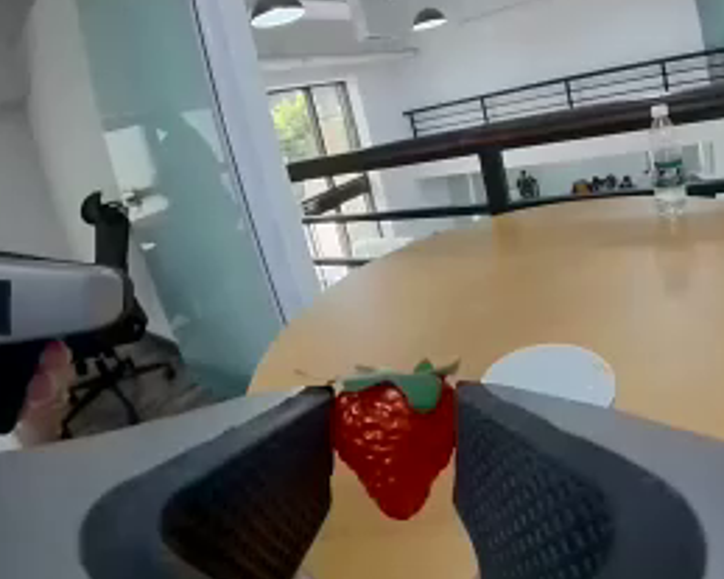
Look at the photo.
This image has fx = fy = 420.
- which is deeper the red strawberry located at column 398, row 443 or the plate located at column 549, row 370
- the plate
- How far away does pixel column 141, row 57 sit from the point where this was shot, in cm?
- 151.5 cm
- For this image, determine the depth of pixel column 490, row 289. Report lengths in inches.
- 29.0 in
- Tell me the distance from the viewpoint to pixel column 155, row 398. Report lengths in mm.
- 2348 mm
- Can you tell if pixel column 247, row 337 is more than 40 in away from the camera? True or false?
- true
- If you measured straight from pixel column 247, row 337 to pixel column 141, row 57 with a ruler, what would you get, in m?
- 1.296 m
